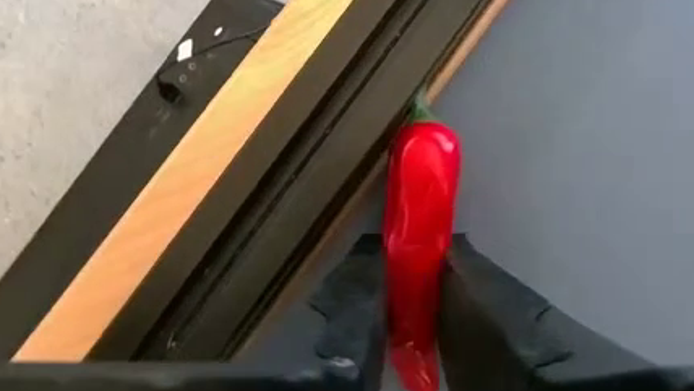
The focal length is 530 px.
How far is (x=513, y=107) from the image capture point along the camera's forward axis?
0.101 metres

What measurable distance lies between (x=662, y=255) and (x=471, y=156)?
0.133 ft

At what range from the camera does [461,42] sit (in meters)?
0.094

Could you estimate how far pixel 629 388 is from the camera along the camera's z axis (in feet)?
0.133

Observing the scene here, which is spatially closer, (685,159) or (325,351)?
(325,351)

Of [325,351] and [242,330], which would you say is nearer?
[325,351]

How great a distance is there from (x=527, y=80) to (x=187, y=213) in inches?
2.67

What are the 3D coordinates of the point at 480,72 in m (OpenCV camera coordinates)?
(0.026, -0.024, 0.101)

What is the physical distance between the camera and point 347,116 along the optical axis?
0.087 meters

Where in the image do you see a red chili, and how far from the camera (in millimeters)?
(419, 252), 86 millimeters

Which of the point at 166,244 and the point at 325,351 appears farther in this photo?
the point at 166,244

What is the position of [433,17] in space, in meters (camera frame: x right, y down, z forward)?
(0.015, -0.030, 0.087)

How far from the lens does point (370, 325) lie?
6.8cm

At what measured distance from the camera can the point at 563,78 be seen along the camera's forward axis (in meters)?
0.100

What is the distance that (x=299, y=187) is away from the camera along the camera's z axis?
88 mm

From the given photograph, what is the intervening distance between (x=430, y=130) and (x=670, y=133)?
0.051 meters

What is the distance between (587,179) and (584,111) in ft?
0.044

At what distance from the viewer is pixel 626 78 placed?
0.325ft
